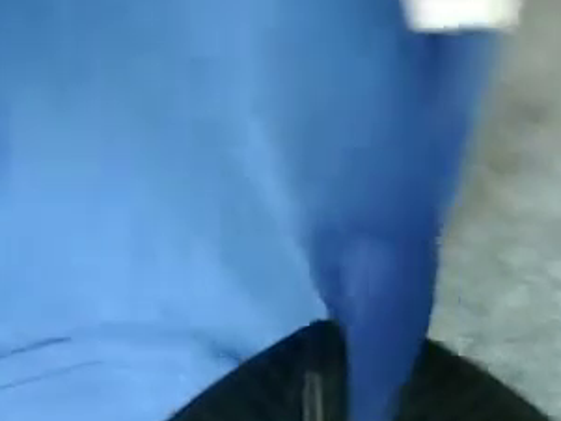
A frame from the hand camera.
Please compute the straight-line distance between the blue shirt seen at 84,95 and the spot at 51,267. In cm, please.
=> Roughly 3.5 cm.
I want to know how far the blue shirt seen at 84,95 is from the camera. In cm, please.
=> Roughly 14.3 cm.
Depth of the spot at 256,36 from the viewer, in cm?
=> Roughly 13.7 cm.
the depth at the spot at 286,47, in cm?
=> Roughly 13.7 cm.
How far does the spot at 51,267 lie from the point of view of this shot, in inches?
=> Roughly 6.3 in.
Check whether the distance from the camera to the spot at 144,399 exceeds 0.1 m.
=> Yes.
